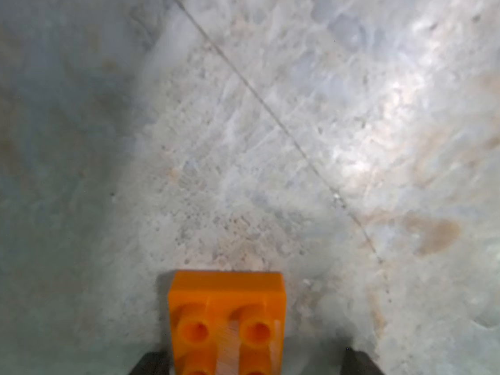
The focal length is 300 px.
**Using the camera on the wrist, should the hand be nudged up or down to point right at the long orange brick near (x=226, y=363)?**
up

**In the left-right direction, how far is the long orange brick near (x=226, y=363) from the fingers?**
0.7 cm left

